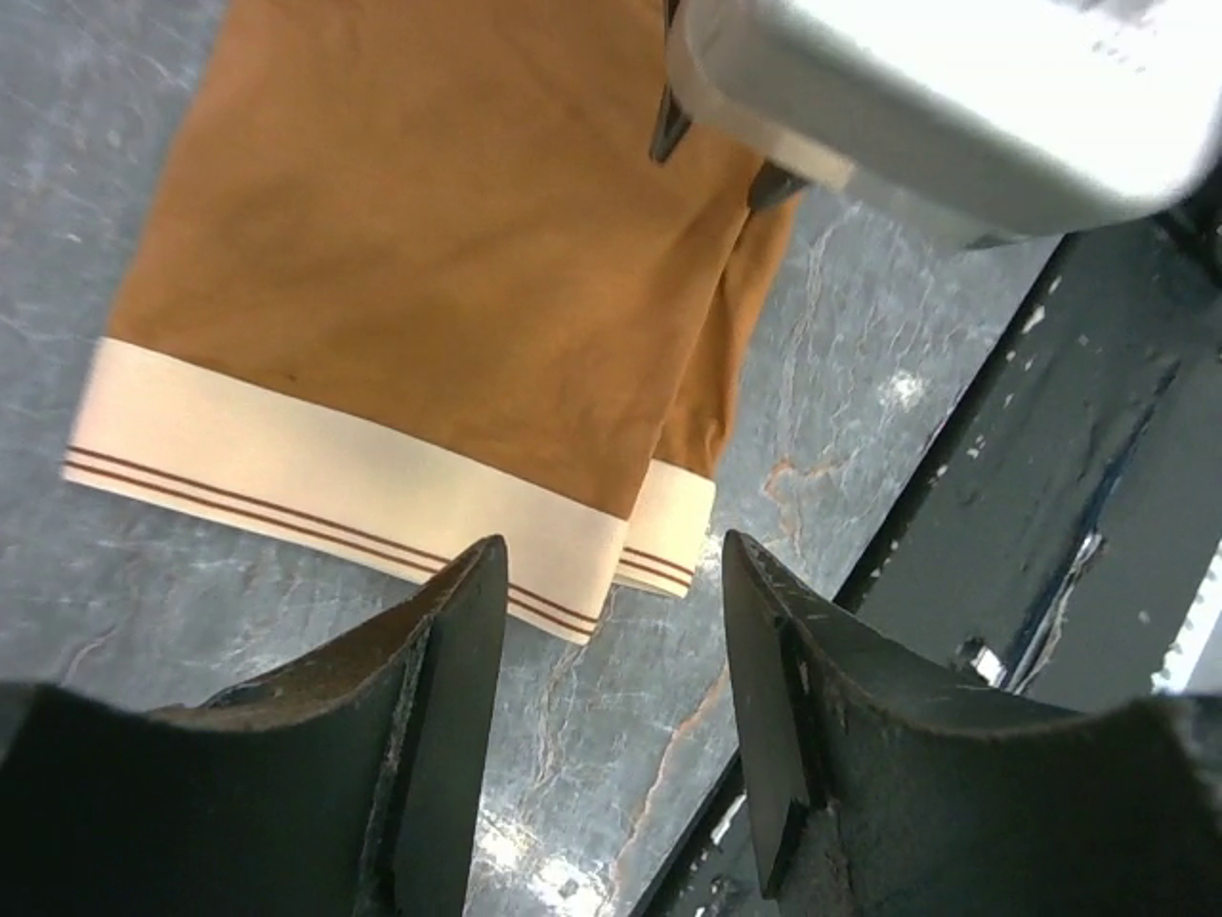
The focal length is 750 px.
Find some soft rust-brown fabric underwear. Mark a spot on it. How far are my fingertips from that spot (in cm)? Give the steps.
Where the fingertips would meet: at (613, 555), depth ≈ 14.9 cm
Soft rust-brown fabric underwear: at (426, 316), depth ≈ 20.7 cm
Ahead = object depth - fingertip depth = 20.7 - 14.9 = 5.8 cm
Right of the fingertips ≈ -5.2 cm
Down from the fingertips ≈ -5.9 cm
Straight-line distance = sqrt(ahead^2 + right^2 + down^2) = sqrt(5.8^2 + (-5.2)^2 + (-5.9)^2) = 9.8 cm
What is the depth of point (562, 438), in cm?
21.0
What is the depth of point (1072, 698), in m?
0.255
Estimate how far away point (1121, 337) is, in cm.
28.3
